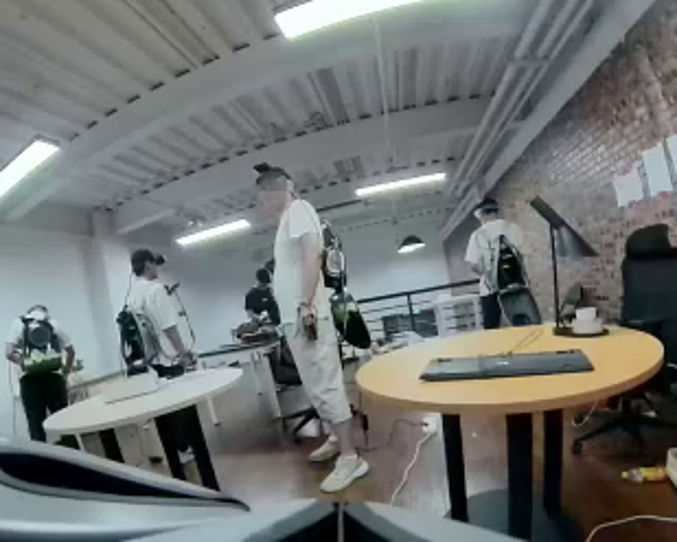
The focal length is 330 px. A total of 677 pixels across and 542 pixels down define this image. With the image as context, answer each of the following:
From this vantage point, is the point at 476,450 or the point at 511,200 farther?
the point at 511,200

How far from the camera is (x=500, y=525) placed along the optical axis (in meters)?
1.015

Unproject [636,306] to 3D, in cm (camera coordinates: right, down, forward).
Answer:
(166.3, 12.2, 147.6)

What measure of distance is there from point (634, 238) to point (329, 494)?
2238 mm

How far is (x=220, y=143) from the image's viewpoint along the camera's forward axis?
145.54 inches

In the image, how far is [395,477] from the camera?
1.593 meters

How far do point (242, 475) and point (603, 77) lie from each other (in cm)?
387.1

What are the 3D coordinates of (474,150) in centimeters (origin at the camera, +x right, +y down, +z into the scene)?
(173.1, -160.0, 411.5)

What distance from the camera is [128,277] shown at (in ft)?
14.776

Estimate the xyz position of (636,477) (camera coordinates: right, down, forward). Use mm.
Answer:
(1377, 866, 999)

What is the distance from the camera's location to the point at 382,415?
256.9 centimetres

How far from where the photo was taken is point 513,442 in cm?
78.7

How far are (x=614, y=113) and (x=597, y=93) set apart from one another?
0.259m

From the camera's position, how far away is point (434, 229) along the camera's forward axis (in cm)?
538.4

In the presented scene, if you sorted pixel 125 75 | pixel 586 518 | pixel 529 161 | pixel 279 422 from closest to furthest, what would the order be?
1. pixel 586 518
2. pixel 125 75
3. pixel 279 422
4. pixel 529 161

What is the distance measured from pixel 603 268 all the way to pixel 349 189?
393.3 cm

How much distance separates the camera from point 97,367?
12.272ft

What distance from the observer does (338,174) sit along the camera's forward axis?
527.8 centimetres

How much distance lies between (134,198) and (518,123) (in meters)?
5.019

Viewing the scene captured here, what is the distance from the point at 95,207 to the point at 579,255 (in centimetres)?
545.7

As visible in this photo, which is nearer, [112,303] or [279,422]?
[279,422]

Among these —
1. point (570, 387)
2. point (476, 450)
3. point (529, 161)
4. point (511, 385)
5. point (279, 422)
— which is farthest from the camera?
point (529, 161)

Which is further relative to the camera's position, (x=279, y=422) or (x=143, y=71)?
(x=279, y=422)
